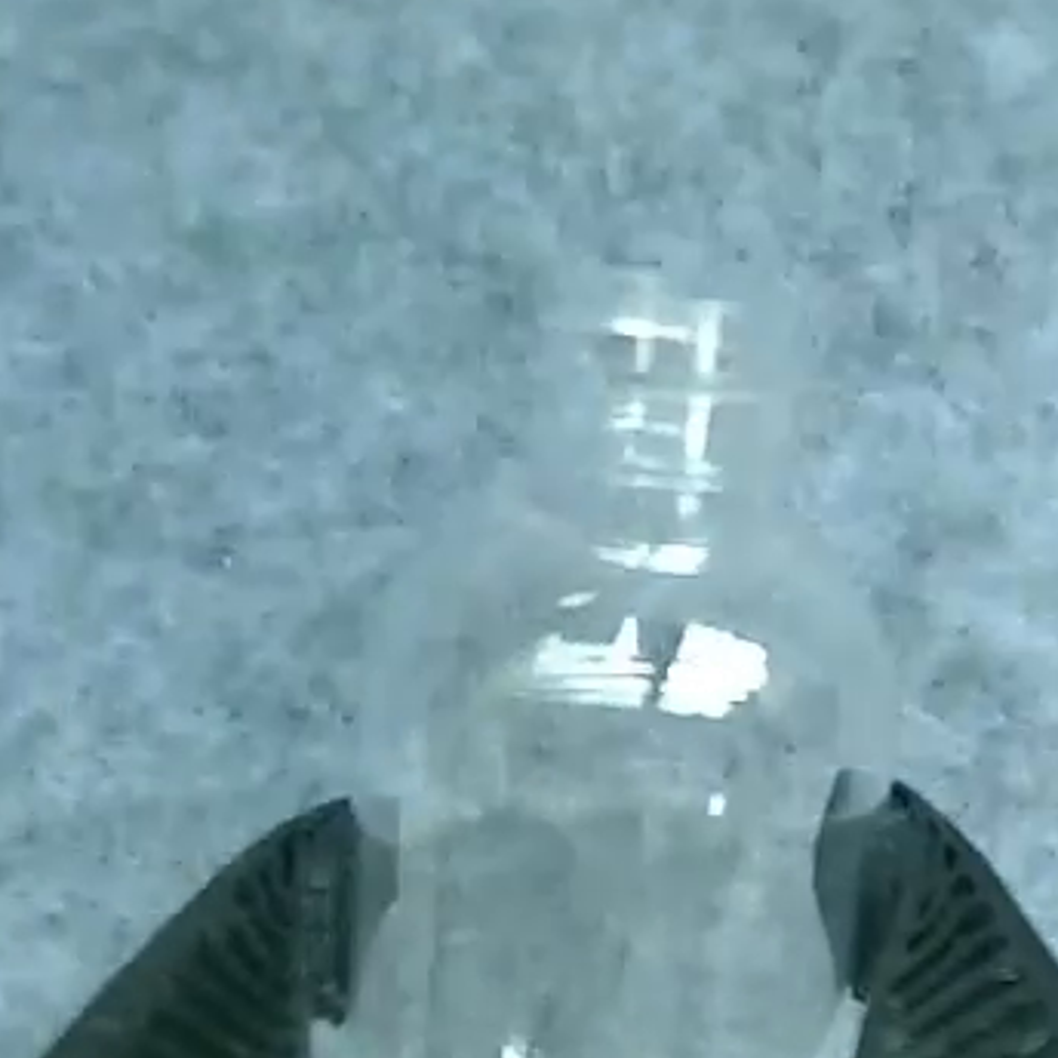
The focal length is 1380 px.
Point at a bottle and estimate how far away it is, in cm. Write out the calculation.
Location: (628, 690)
Edges: (387, 779), (822, 812)
Size in pixels = sqrt((822 - 387)^2 + (812 - 779)^2) = 436 px
Physical size ≈ 4.1 cm
Distance from the camera = focal length * physical size / size in pixels = 1380 * 4.1 / 436 = 13.0 cm
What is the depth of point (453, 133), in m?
0.129
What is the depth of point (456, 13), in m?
0.127
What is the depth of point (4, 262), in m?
0.127
